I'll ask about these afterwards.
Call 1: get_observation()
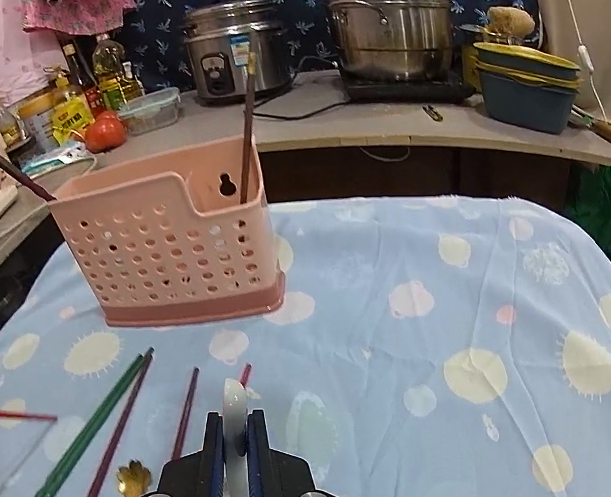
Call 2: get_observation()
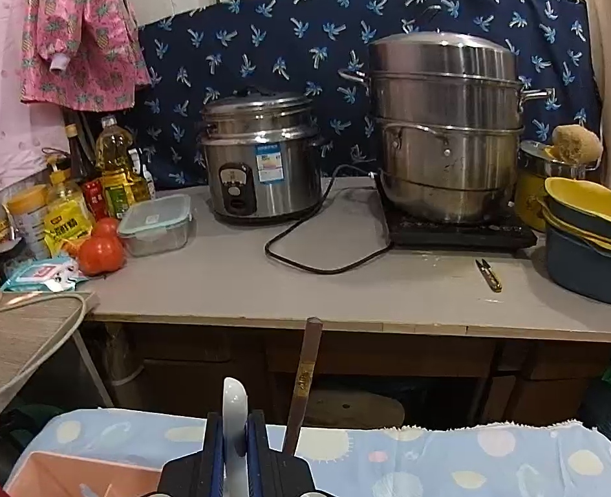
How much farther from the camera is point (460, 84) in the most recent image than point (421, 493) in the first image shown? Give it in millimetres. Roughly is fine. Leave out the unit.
353
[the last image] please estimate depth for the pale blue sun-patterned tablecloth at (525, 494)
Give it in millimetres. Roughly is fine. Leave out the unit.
271
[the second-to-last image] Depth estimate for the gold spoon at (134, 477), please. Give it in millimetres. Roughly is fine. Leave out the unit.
220
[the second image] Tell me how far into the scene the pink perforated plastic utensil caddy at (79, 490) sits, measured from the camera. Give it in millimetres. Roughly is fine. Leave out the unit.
211
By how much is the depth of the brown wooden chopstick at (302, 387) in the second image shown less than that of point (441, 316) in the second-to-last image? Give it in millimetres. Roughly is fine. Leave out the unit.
146
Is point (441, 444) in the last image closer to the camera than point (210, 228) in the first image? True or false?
false
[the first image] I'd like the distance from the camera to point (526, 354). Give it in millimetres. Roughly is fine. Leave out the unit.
275
